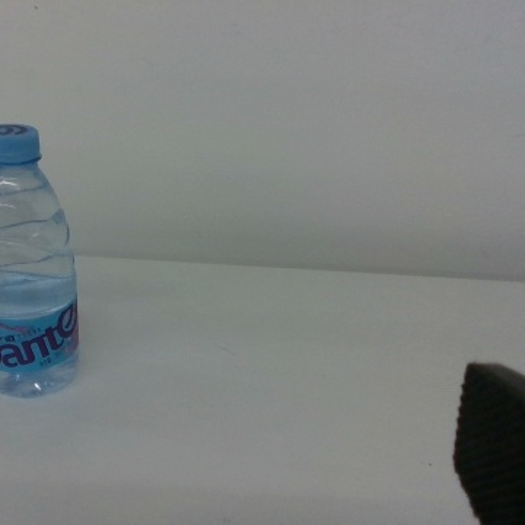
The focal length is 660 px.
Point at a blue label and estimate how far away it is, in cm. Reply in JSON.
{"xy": [22, 344], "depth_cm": 40.8}
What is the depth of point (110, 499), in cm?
35.3
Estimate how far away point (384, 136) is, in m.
0.600
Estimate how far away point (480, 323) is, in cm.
54.1
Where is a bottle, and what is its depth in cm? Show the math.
Location: (18, 253)
Edges: (7, 123), (30, 395)
Apparent size = √((30 - 7)² + (395 - 123)²) = 273 px
Actual size ≈ 17.1 cm
Distance from the camera = focal length · actual size / apparent size = 660 · 17.1 / 273 = 41.3 cm
